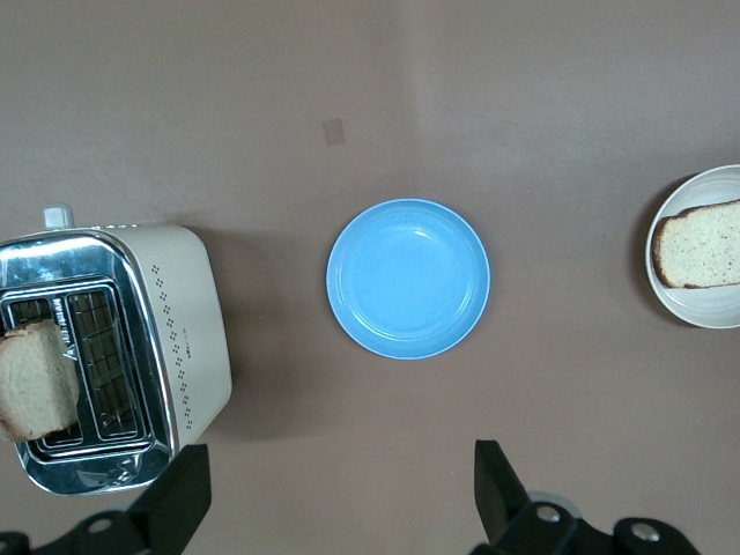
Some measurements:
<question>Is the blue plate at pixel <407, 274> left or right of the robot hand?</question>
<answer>right</answer>
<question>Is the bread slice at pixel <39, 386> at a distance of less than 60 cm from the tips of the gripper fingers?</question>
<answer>yes</answer>
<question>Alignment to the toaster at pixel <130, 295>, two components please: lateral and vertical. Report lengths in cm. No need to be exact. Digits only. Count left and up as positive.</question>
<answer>[20, 3]</answer>
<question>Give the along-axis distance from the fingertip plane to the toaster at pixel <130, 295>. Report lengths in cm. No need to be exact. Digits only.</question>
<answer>23</answer>
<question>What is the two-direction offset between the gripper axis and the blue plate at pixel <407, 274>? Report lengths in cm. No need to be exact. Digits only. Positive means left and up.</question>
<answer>[-5, 4]</answer>
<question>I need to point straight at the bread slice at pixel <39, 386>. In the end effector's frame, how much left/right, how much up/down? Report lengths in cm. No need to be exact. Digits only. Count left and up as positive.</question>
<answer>[28, -5]</answer>
